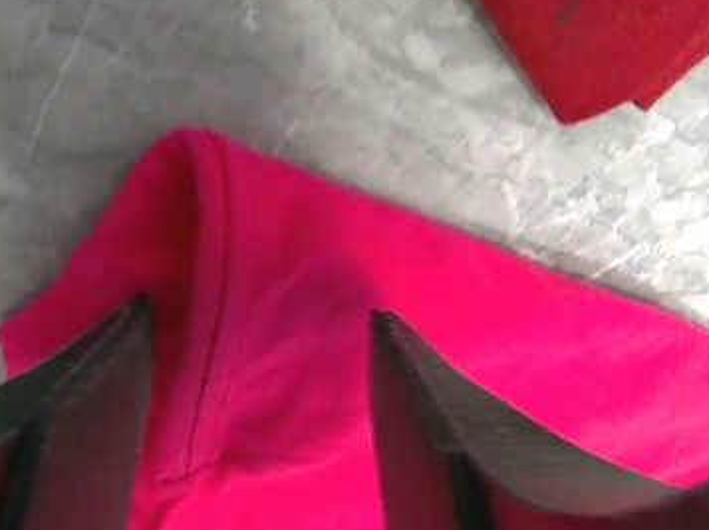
the spot at column 485, row 431-to-spot at column 320, row 163 depth gap: 3 in
larger camera distance the spot at column 221, row 108 or the spot at column 680, row 151: The spot at column 680, row 151
camera range to the spot at column 231, row 227: 6 in
the spot at column 503, row 199 depth value: 7 in
dist the spot at column 680, row 151 to the spot at column 503, row 199: 2 in
3D dist the spot at column 221, row 108 to the spot at column 322, row 461: 4 in
the spot at column 322, row 461 depth: 8 in
